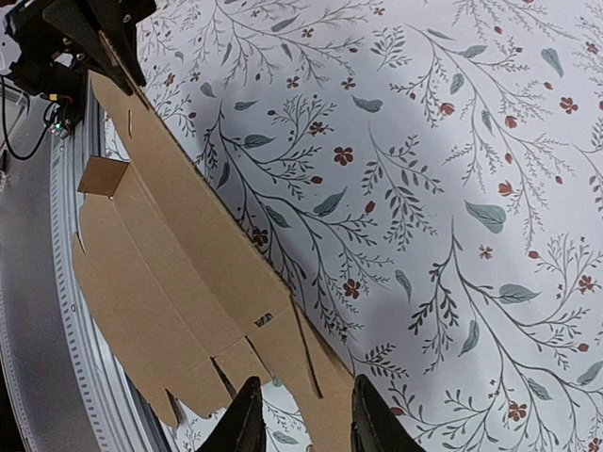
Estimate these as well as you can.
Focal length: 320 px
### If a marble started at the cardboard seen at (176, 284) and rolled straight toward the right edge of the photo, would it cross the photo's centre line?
yes

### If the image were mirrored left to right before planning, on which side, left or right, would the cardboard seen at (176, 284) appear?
right

